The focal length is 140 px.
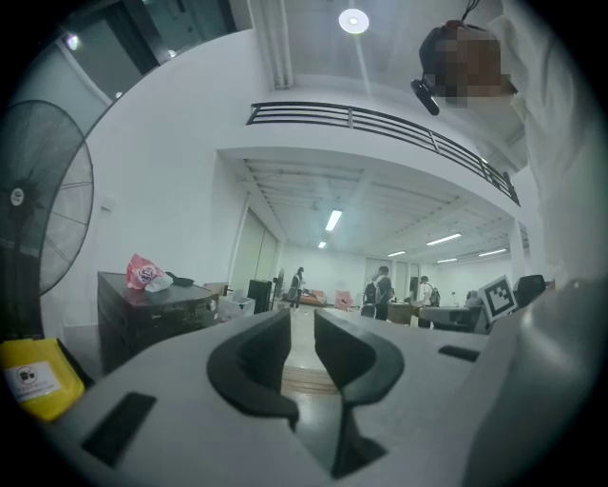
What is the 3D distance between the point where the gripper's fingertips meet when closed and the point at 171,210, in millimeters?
1649

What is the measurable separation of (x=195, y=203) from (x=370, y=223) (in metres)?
3.744

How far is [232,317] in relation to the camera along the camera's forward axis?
1758 mm

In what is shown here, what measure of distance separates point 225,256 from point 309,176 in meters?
1.943

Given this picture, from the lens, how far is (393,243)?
472.4 centimetres

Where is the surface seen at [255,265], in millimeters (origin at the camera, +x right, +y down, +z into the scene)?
(-1384, 796, 4118)

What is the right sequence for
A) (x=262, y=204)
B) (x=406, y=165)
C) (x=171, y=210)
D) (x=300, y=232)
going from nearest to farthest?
(x=171, y=210) < (x=406, y=165) < (x=262, y=204) < (x=300, y=232)

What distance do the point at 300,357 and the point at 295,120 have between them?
3739 mm

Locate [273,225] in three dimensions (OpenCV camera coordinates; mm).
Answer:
(-969, -457, 4820)

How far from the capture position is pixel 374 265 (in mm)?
6665

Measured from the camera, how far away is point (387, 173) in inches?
60.64

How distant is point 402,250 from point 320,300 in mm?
4202

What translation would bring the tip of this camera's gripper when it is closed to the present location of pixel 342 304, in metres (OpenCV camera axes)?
(1.660, 2.620, 5.291)

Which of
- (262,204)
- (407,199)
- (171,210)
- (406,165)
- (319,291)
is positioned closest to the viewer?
(171,210)

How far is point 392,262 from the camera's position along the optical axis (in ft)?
21.942

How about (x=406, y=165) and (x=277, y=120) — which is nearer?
(x=406, y=165)

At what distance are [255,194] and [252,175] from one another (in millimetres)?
511

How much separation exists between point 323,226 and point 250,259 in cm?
243.0

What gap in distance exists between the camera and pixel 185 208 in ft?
4.213

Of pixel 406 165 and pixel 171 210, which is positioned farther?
pixel 406 165

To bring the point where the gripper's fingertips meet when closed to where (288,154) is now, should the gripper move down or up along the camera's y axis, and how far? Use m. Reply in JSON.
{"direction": "up", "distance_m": 1.066}

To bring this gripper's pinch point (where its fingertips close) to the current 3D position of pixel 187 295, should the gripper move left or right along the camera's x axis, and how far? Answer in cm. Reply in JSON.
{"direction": "left", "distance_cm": 63.0}

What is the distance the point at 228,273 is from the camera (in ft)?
7.639

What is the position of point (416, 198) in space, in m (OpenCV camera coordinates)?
(2.129, -0.758, 2.177)

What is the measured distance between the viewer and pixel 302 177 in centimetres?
235.8

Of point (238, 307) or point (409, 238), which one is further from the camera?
point (409, 238)

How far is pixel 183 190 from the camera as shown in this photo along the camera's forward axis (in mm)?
1206
